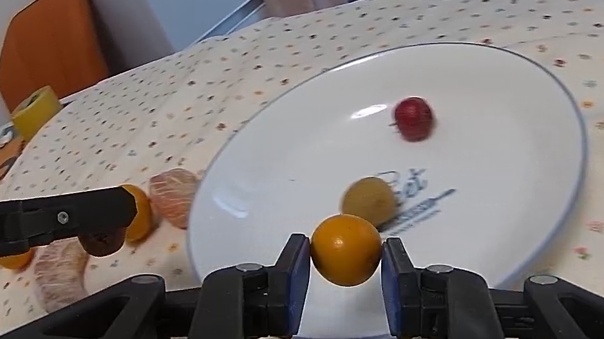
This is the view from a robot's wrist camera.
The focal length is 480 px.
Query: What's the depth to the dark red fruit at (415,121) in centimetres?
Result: 27.3 cm.
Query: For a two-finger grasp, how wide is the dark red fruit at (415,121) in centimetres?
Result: 2.3 cm.
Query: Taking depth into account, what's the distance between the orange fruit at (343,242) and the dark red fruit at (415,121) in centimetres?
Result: 15.1 cm.
